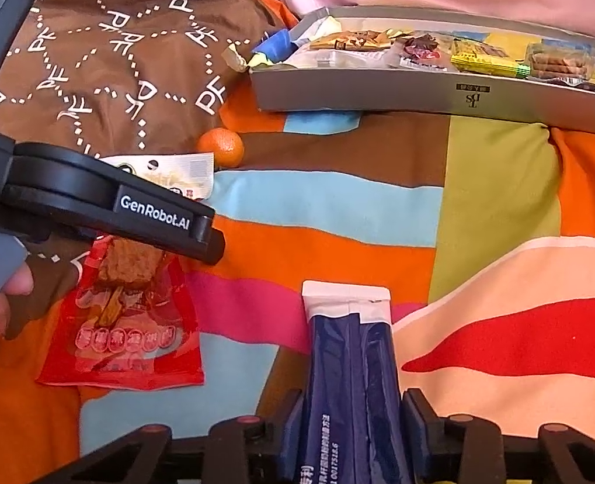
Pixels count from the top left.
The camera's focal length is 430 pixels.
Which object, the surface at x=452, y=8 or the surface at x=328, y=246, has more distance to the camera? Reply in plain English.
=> Comparing the surface at x=328, y=246 and the surface at x=452, y=8, the more distant object is the surface at x=452, y=8.
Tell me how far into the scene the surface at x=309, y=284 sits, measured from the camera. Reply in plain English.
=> As far as I can tell, the surface at x=309, y=284 is 203 mm from the camera.
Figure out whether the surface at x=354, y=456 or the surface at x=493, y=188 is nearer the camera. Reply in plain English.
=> Between the surface at x=354, y=456 and the surface at x=493, y=188, the nearer to the camera turns out to be the surface at x=354, y=456.
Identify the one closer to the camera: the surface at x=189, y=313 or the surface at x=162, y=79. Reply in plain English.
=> In the depth comparison of the surface at x=189, y=313 and the surface at x=162, y=79, the closer one is the surface at x=189, y=313.
